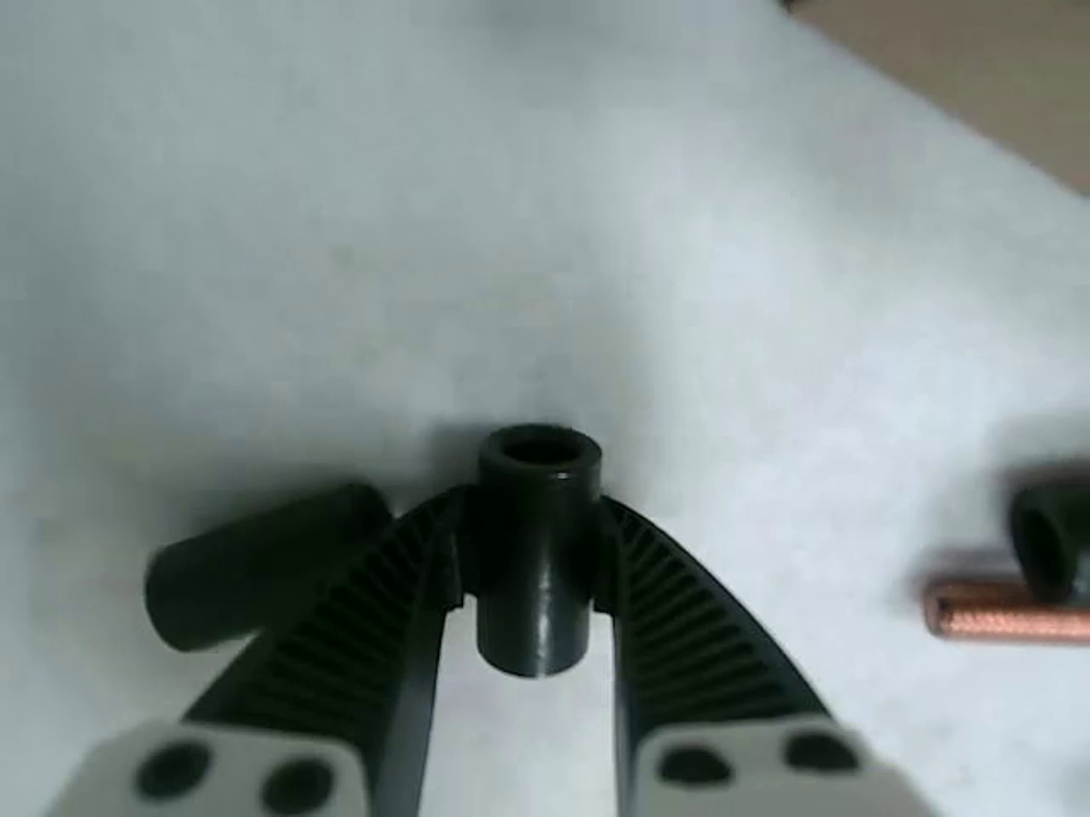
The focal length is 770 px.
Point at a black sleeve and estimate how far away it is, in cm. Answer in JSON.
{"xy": [540, 571], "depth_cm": 11.1}
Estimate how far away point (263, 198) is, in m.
0.10
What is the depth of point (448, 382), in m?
0.11
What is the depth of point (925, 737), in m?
0.13
